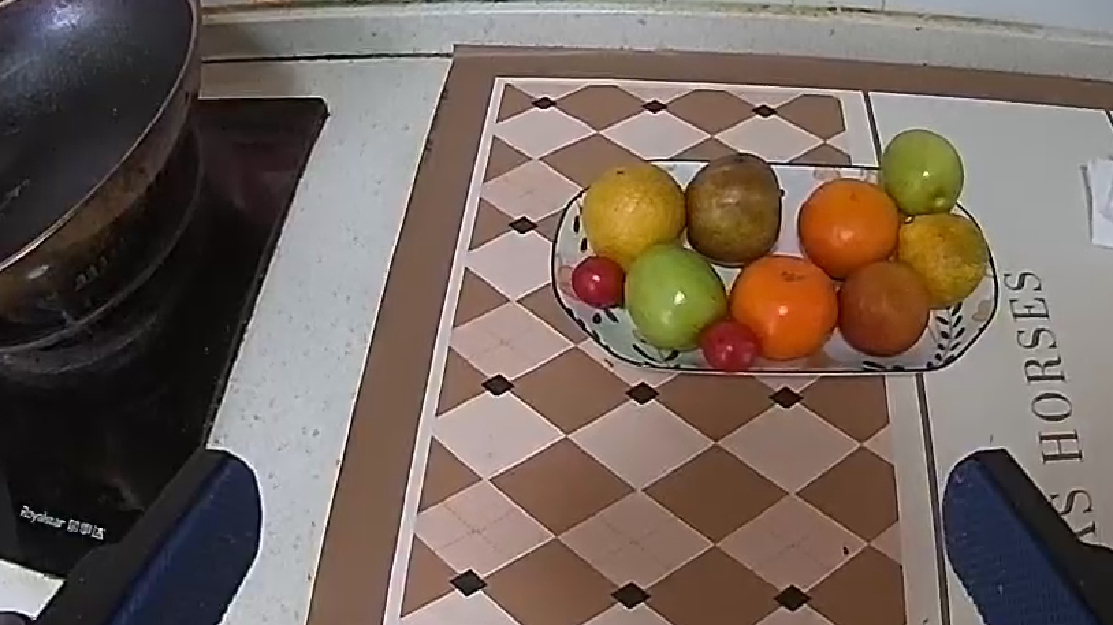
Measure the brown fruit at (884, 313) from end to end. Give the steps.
True size: about 5.3 cm
Opposite edges: (884, 261), (884, 357)
Size in pixels = 357 - 261 = 96 px
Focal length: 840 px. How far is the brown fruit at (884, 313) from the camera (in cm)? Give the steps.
Depth = focal length * true size / size in pixels = 840 * 5.3 / 96 = 46.4 cm
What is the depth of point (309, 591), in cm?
39.2
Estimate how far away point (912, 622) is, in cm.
37.3
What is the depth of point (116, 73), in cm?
53.0
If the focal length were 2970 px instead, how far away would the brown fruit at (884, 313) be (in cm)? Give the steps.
Depth = focal length * true size / size in pixels = 2970 * 5.3 / 96 = 164.0 cm
